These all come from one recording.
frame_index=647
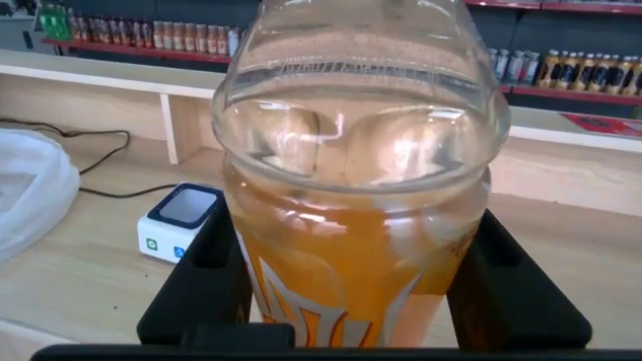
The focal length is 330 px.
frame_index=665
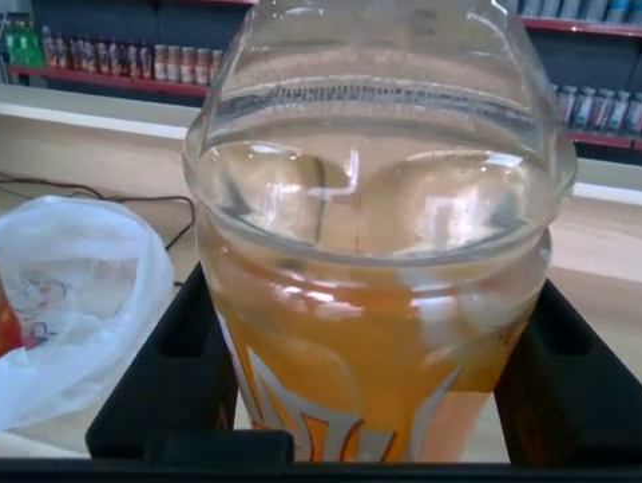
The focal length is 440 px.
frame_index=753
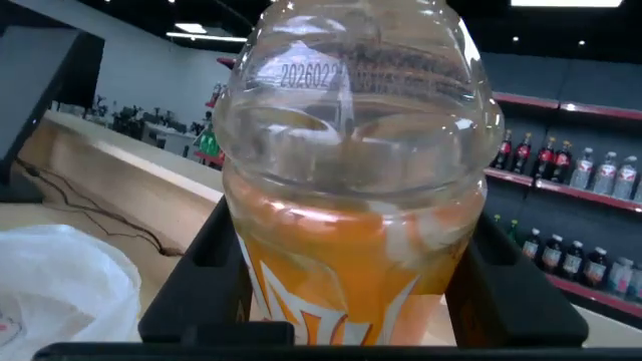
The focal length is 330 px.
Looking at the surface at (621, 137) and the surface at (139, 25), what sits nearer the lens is the surface at (621, 137).
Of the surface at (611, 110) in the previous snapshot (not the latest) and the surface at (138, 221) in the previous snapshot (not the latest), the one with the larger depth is the surface at (611, 110) in the previous snapshot (not the latest).
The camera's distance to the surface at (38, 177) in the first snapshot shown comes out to 19.9 inches.
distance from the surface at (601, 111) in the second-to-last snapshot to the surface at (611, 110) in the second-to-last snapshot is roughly 1.5 inches
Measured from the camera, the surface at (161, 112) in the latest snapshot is 198.1 inches away.
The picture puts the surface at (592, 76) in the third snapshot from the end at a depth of 67.4 inches.
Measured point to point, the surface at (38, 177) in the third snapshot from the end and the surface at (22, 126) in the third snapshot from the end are 18.2 inches apart.
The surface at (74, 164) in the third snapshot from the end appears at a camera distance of 26.5 inches.
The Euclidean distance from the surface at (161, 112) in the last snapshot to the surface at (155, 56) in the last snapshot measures 33.3 inches.
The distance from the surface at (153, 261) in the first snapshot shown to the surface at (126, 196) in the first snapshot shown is 7.7 inches.
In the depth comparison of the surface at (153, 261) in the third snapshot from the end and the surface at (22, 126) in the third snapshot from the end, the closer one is the surface at (153, 261) in the third snapshot from the end.
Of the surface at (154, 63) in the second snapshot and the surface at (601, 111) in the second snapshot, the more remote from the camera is the surface at (154, 63) in the second snapshot.
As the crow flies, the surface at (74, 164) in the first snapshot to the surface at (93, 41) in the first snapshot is 80.4 inches.
